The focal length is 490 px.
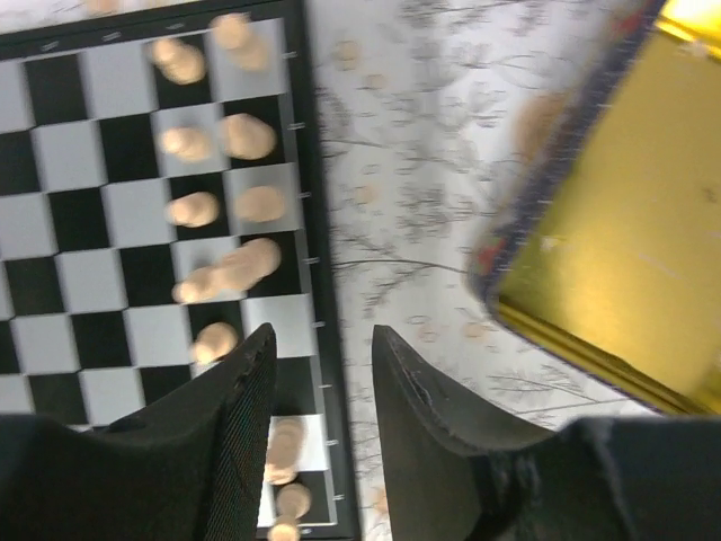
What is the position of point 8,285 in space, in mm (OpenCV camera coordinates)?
(-185, 8, 242)

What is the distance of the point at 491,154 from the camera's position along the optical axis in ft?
0.786

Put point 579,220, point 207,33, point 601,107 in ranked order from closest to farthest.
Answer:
point 601,107 < point 207,33 < point 579,220

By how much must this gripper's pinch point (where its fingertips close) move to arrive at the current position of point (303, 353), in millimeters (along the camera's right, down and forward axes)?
(-18, 21, 93)

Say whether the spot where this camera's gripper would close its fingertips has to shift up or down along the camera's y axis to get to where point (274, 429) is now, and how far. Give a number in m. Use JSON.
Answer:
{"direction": "down", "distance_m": 0.060}

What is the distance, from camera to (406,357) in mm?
114

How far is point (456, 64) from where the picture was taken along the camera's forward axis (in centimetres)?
23.4

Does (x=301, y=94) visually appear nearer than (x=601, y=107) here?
No

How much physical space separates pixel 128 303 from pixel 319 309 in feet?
0.322

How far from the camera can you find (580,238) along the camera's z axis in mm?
241

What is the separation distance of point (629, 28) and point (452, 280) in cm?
12.7

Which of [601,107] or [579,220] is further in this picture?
[579,220]

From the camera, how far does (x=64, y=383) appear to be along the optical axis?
24.9cm

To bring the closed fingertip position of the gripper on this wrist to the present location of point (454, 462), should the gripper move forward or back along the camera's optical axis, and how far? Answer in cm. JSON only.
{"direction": "back", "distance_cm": 9.4}

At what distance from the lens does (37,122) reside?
229 mm

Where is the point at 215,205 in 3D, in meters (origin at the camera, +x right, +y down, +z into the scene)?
(-0.070, -0.031, 0.232)

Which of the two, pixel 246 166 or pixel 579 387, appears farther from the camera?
pixel 579 387

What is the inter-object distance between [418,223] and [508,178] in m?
0.048

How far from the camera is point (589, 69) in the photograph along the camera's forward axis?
23.2 centimetres

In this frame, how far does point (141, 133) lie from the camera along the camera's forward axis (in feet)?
0.748

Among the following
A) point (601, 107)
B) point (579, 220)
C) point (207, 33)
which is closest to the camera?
point (601, 107)

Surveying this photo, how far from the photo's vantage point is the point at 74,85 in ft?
0.742

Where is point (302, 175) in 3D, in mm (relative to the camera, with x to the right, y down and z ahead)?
(-28, -44, 228)

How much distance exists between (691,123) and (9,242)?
336 mm

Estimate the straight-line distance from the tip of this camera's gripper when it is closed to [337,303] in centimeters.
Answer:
9.0

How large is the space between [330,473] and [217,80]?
0.202 meters

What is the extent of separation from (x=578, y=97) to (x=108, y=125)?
21.5 cm
